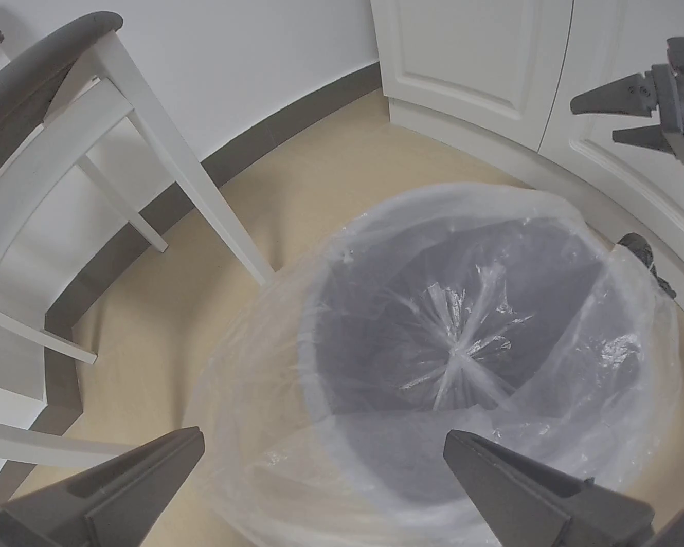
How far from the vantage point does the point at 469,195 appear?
195mm

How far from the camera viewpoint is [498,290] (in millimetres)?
219

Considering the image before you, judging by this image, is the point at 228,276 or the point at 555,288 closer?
the point at 555,288

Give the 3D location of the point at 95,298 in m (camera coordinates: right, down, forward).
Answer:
(-0.672, 0.051, 0.550)

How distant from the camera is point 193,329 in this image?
0.450 meters

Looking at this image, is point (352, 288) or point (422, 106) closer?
point (352, 288)

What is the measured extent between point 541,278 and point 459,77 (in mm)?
479

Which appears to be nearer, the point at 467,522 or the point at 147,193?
the point at 467,522

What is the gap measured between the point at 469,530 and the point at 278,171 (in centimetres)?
73.2

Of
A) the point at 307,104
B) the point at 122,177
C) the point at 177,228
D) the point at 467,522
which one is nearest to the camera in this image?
the point at 467,522

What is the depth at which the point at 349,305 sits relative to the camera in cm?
18.4

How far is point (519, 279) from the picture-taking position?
20.5 cm

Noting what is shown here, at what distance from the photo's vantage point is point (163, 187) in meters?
0.571

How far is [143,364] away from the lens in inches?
16.81

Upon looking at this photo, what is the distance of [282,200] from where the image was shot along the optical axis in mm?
598

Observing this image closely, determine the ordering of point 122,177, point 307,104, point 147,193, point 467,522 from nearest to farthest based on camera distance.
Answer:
point 467,522
point 122,177
point 147,193
point 307,104

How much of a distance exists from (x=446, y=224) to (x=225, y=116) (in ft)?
2.117

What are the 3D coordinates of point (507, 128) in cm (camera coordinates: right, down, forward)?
(32.6, -29.1, 45.0)

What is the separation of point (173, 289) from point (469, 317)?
1.850 feet

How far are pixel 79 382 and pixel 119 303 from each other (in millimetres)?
226

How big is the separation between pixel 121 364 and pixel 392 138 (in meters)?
0.844

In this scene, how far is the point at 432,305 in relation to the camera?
0.766ft

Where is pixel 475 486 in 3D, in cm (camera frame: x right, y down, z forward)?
(4.3, 6.3, 6.2)
